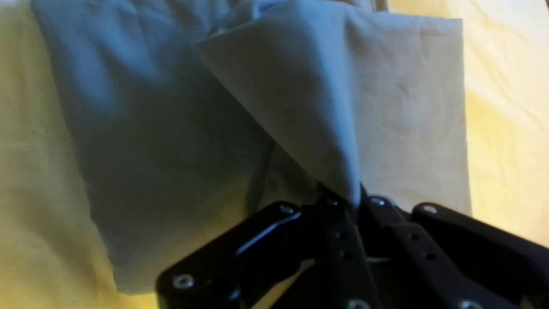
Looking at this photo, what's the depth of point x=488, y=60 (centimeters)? Close to 26.3 centimeters.
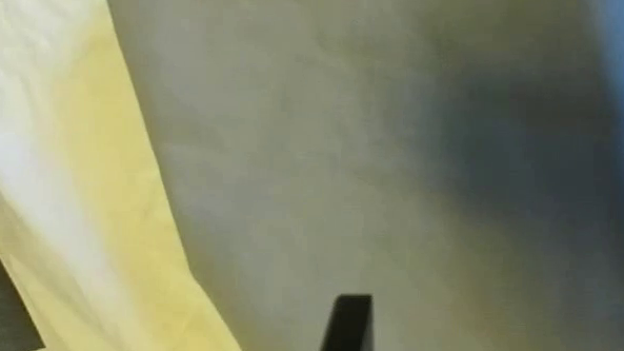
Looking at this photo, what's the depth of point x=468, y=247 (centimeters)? Close to 22.2 centimeters.
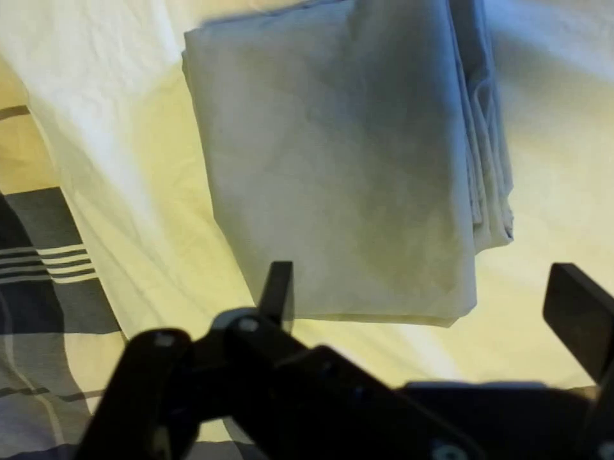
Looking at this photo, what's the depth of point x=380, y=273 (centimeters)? Close to 30.7 centimeters.
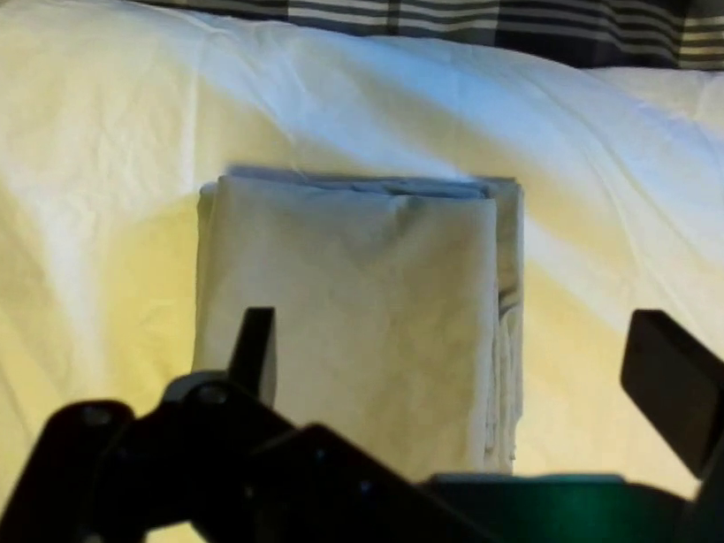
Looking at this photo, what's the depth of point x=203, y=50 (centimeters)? Close to 41.2 centimeters.
